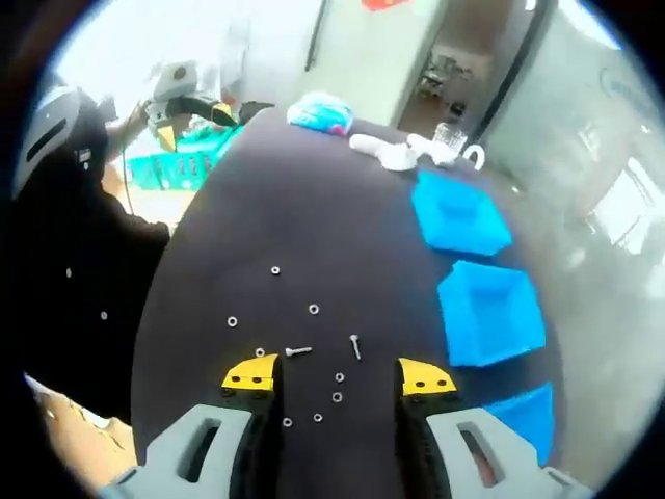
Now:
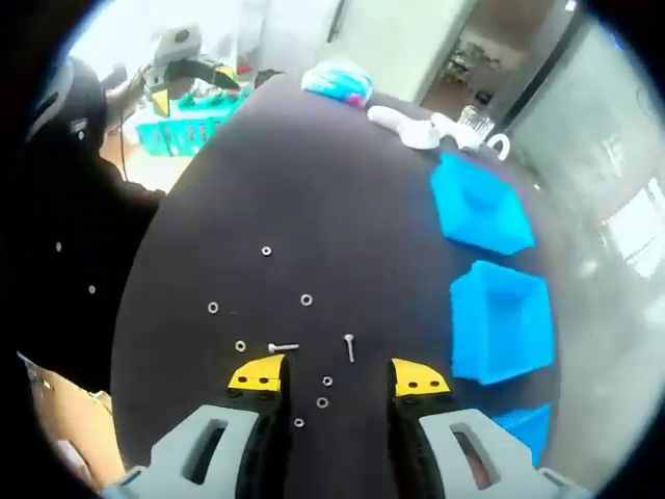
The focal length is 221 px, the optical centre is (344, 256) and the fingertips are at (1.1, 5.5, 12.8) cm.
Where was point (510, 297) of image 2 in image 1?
[495, 292]
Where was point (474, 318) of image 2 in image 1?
[462, 313]
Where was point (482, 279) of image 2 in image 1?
[465, 277]
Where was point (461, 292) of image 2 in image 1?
[448, 292]
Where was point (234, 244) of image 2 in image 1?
[244, 266]
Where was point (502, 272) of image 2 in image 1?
[484, 270]
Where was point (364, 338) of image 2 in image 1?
[367, 338]
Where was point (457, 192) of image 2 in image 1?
[435, 206]
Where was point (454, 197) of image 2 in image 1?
[433, 209]
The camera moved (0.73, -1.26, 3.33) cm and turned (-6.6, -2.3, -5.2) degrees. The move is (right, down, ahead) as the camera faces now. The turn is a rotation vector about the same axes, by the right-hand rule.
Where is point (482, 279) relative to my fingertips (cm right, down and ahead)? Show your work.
Match in image 1: (465, 277)
Lens distortion: noticeable, but triangulation still works here
Without the rotation = (465, 277) rotated by (6.6, 2.3, 5.2) degrees = (475, 263)
Shift in y = 263 - 279 = -16 px
Pixels from centre = 263 - 256 = 7 px
Depth = (focal length * move down - pixels from centre * move ahead) / shift = (221 * (-1.26) - 7 * 3.33) / (-16) = (-278.46 - 23.31) / (-16) = -301.77 / (-16) = 18.9 cm
Right of the camera ~ 13.9 cm
Down from the camera ~ 2.2 cm
Offset = (right, down, depth) - fingertips = (13.9, 2.2, 18.9) - (1.1, 5.5, 12.8) = (12.8, -3.3, 6.1) cm
Between the fingers? no
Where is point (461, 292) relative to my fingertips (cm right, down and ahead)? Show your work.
Match in image 1: (448, 292)
Lens distortion: noticeable, but triangulation still works here
Without the rotation = (448, 292) rotated by (6.6, 2.3, 5.2) degrees = (455, 276)
Shift in y = 276 - 292 = -16 px
Pixels from centre = 276 - 256 = 20 px
Depth = (focal length * move down - pixels from centre * move ahead) / shift = (221 * (-1.26) - 20 * 3.33) / (-16) = (-278.46 - 66.6) / (-16) = -345.06 / (-16) = 21.6 cm
Right of the camera ~ 12.9 cm
Down from the camera ~ 3.9 cm
Offset = (right, down, depth) - fingertips = (12.9, 3.9, 21.6) - (1.1, 5.5, 12.8) = (11.8, -1.6, 8.8) cm
Between the fingers? no
